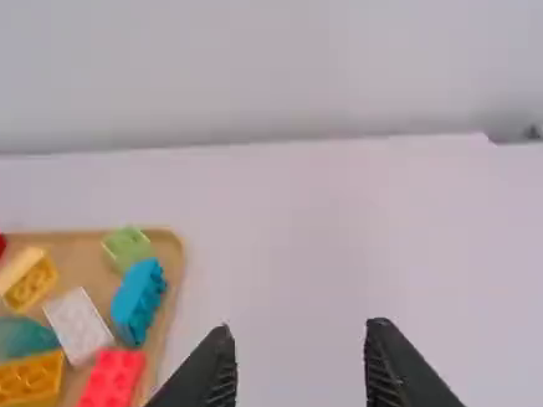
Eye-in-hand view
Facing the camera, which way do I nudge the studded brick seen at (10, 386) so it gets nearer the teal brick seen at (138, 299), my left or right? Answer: left
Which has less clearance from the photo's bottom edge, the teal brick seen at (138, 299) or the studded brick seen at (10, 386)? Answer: the studded brick
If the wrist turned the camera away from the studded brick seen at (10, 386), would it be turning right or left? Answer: right
